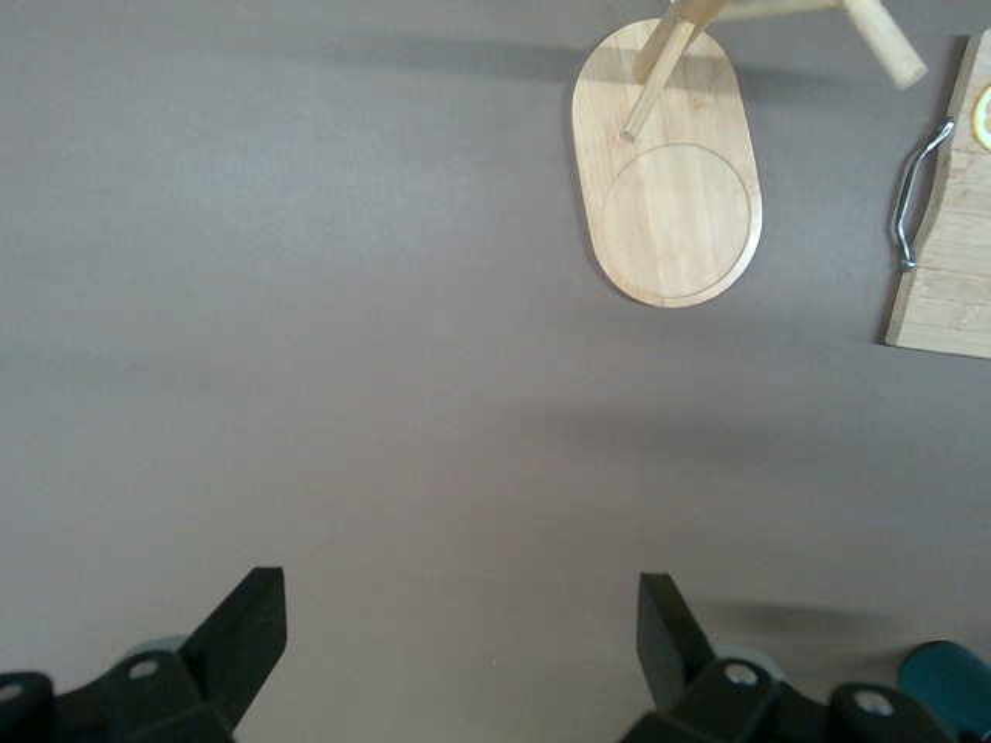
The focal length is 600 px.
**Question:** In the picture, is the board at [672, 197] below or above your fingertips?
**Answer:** The board at [672, 197] appears above the fingertips in the picture.

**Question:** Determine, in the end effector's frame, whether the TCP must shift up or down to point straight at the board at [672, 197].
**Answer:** In the gripper's own frame, pointing straight at the board at [672, 197] requires the gripper to move up.

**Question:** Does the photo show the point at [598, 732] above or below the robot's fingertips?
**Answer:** The point at [598, 732] appears below the robot's fingertips in the photo.

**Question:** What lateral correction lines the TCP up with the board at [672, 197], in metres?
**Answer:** For the board at [672, 197]: 0.147 metres to the right.

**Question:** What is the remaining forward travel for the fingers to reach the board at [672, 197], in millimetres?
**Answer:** Around 331 millimetres to go.

